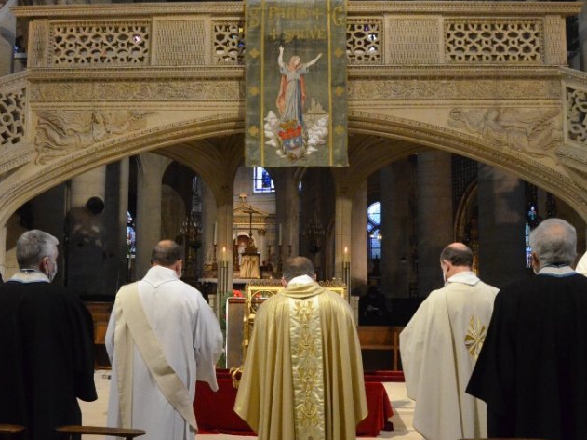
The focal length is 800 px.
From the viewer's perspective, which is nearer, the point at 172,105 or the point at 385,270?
the point at 172,105

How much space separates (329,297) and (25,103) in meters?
6.01

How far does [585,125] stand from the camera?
950 cm

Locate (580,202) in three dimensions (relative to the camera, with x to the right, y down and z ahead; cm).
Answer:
(328, -20, 942)

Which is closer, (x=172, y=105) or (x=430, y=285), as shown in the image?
(x=172, y=105)

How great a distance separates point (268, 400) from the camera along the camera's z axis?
4.83 m

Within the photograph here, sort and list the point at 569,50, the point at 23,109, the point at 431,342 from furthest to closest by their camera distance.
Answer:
the point at 569,50 > the point at 23,109 > the point at 431,342

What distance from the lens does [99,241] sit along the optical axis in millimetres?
14876

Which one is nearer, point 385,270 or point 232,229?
point 232,229

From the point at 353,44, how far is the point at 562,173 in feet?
9.56

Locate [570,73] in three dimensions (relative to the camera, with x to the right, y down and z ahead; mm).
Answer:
(3246, -1727, 9665)

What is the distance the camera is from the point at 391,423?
23.0ft

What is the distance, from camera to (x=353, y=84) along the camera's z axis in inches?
386

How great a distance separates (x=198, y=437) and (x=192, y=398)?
173 centimetres

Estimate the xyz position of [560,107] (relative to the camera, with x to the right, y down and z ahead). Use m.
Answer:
(3.11, -1.32, 9.61)

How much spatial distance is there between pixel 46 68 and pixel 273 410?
631 cm

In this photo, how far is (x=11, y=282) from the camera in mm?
4049

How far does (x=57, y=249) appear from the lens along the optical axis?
4116mm

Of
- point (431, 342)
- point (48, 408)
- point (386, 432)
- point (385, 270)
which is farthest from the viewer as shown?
point (385, 270)

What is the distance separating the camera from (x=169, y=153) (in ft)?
47.9

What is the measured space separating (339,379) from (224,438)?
1782 mm

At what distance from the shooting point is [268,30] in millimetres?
9815

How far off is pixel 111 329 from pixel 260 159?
16.4ft
